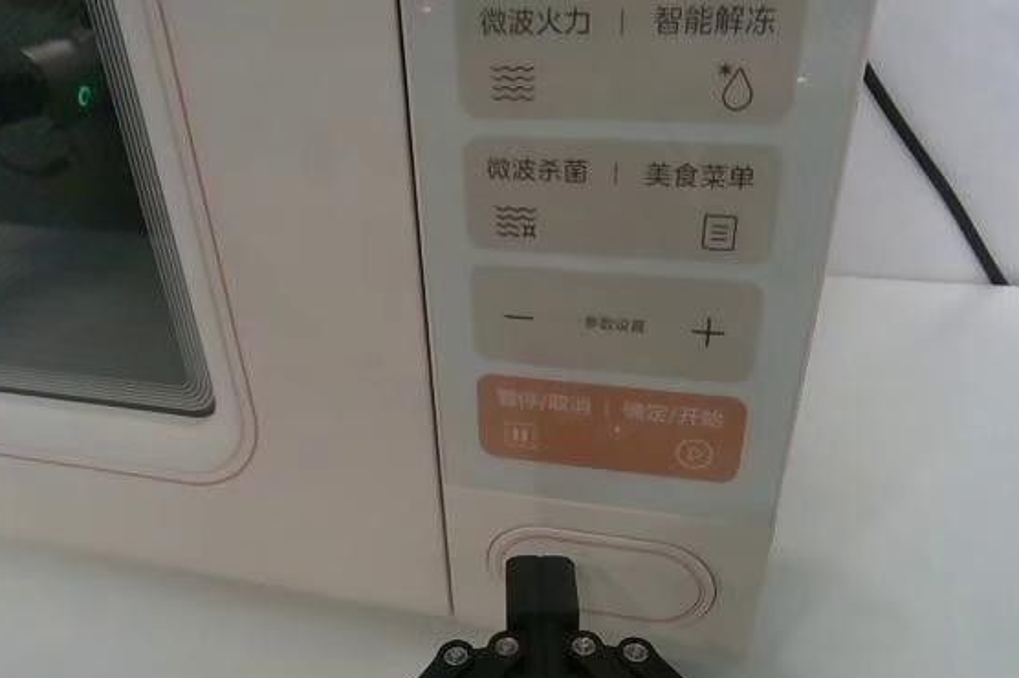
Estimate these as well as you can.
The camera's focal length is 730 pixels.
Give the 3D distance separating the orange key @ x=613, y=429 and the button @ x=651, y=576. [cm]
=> 4.5 centimeters
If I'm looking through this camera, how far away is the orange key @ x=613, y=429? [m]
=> 0.158 meters
